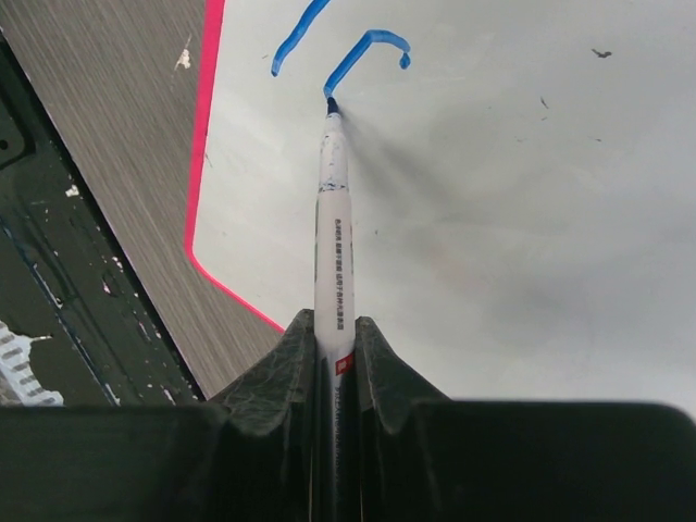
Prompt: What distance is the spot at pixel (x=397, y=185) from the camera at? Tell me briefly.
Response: Roughly 6.6 inches from the viewpoint.

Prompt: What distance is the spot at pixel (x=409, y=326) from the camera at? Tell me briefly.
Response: Roughly 9.2 inches from the viewpoint.

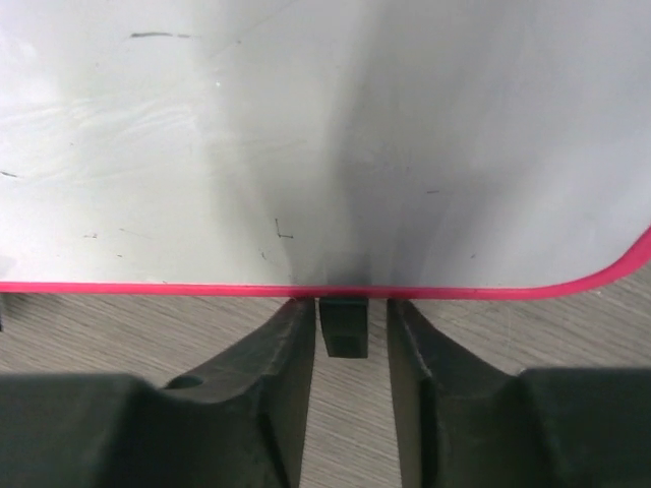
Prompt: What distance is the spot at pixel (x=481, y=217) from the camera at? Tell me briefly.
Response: Roughly 4.3 inches from the viewpoint.

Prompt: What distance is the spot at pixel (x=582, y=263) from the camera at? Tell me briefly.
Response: Roughly 4.7 inches from the viewpoint.

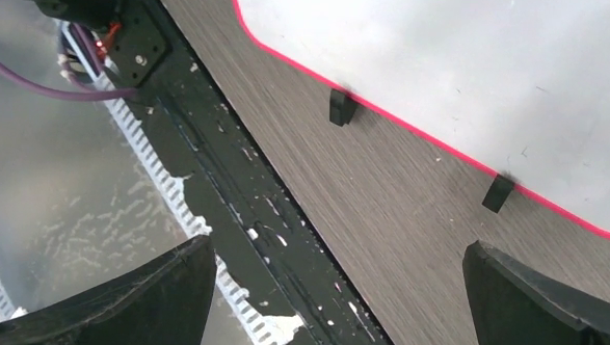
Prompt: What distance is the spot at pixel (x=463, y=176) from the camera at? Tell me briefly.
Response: Roughly 13.5 inches from the viewpoint.

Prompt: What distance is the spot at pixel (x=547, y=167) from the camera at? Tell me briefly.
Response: Roughly 10.3 inches from the viewpoint.

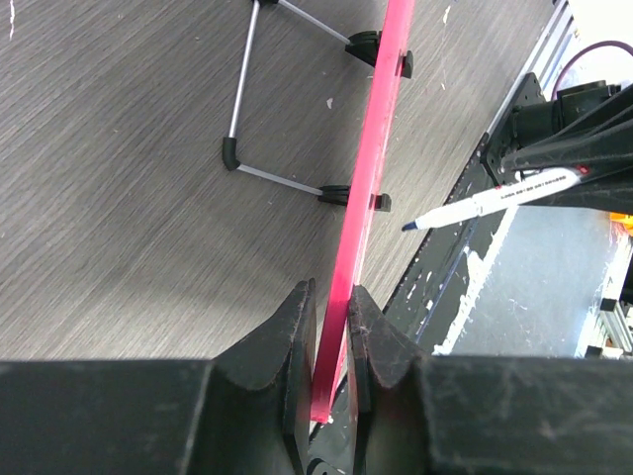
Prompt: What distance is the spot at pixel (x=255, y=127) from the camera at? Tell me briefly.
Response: Roughly 14.0 inches from the viewpoint.

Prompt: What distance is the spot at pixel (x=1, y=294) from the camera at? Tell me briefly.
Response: Roughly 10.0 inches from the viewpoint.

